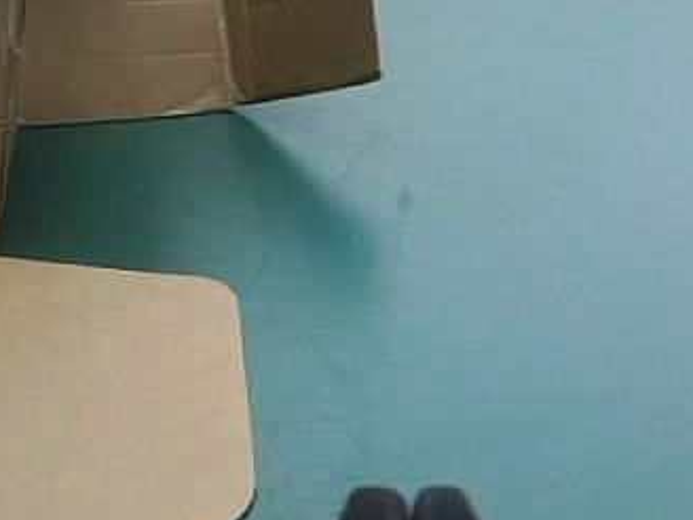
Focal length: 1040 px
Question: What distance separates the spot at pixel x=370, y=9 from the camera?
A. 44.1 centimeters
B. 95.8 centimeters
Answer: A

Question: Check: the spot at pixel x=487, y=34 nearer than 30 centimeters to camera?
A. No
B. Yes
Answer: A

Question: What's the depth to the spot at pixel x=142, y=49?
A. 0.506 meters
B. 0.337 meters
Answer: A

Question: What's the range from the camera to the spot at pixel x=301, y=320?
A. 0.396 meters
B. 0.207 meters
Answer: A

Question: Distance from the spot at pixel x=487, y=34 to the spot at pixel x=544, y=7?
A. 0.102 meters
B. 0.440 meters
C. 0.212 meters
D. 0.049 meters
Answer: D

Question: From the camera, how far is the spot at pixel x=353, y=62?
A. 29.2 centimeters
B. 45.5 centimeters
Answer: B

